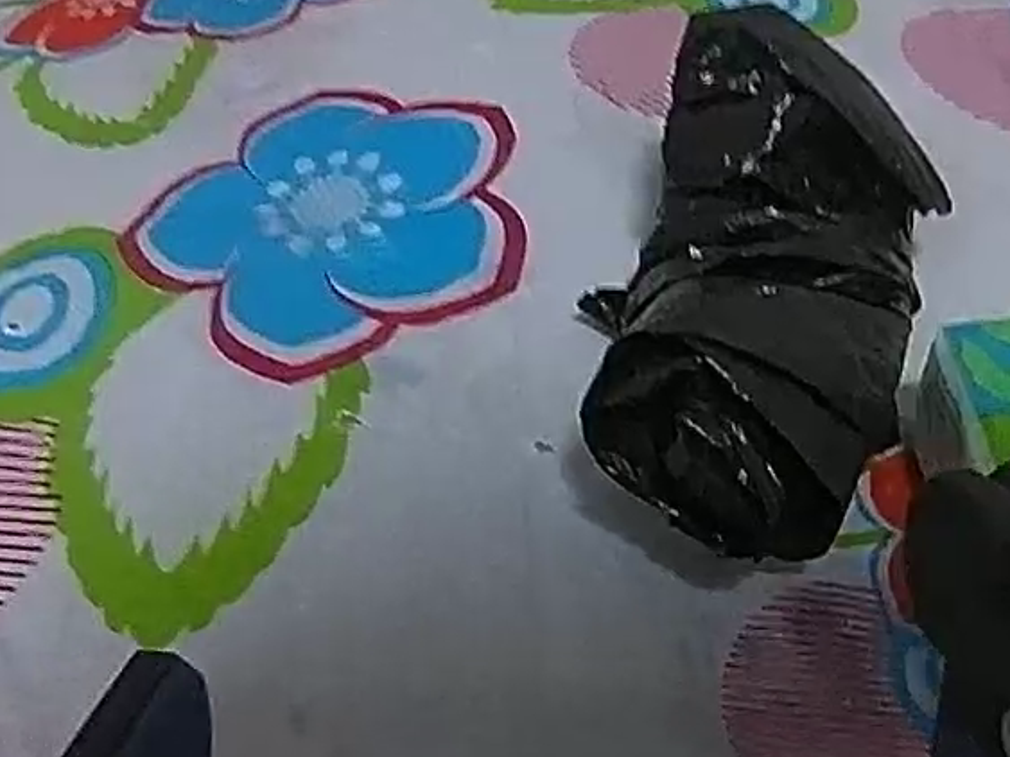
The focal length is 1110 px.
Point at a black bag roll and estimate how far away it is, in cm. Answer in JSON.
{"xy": [761, 323], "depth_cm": 15.1}
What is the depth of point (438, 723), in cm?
14.4
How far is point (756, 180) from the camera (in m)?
0.173
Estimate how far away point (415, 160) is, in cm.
23.6
